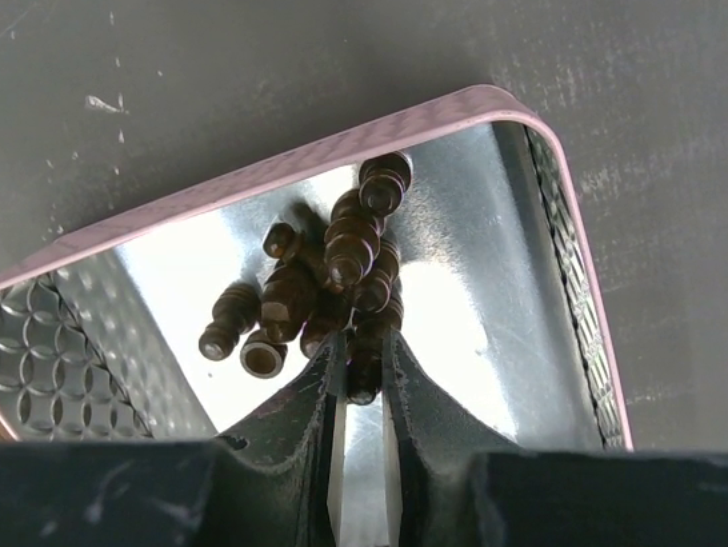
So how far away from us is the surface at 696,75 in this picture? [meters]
about 0.144 meters
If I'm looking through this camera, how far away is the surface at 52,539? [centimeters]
about 3.1 centimeters
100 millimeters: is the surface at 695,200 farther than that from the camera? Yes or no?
yes
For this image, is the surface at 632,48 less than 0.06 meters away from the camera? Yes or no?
no
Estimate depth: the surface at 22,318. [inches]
about 6.8 inches
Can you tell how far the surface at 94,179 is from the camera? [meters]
about 0.176 meters
